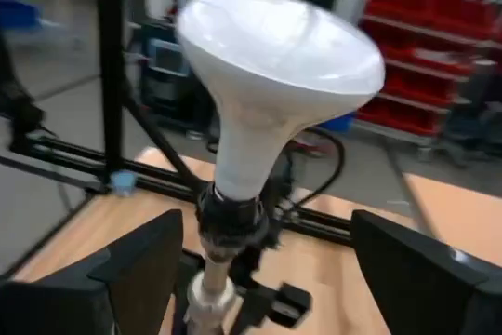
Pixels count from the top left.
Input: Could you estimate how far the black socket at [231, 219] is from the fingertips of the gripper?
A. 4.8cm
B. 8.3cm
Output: B.
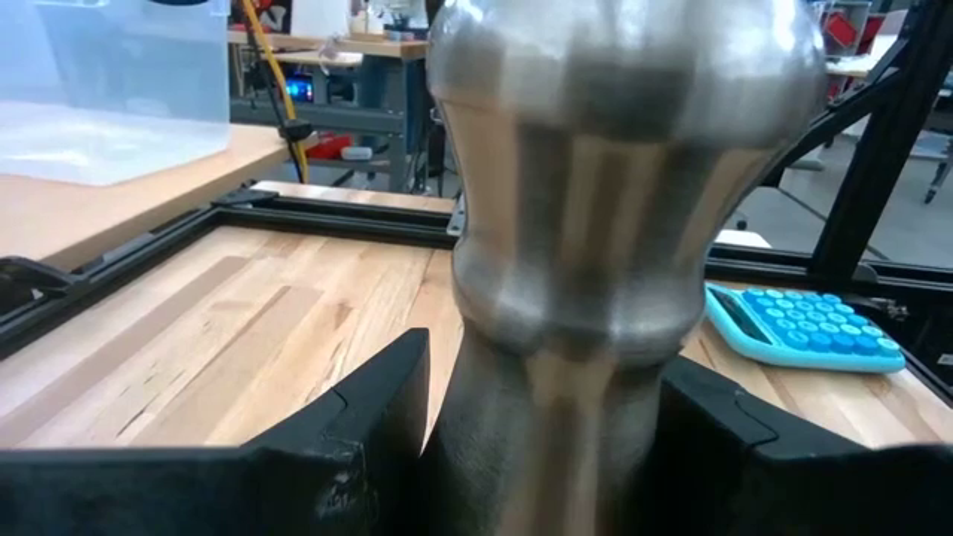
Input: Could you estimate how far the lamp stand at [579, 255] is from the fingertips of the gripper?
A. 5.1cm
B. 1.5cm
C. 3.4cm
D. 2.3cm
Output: A.
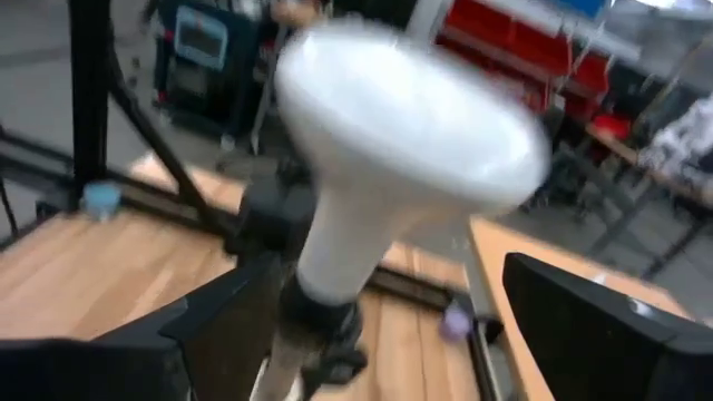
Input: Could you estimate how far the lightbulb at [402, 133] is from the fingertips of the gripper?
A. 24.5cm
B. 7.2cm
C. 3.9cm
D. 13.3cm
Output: C.
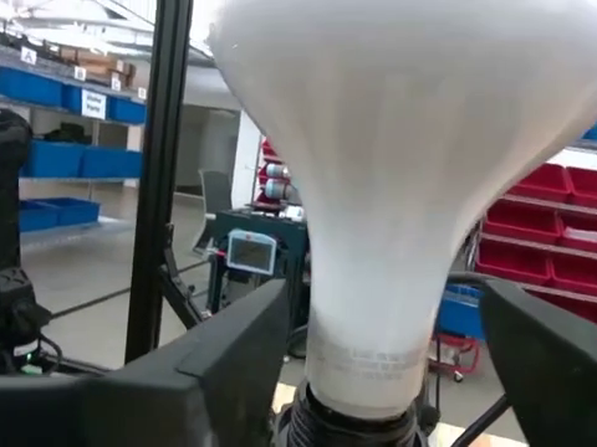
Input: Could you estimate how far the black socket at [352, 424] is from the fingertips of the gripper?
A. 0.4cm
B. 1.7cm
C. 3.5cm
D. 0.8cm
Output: C.
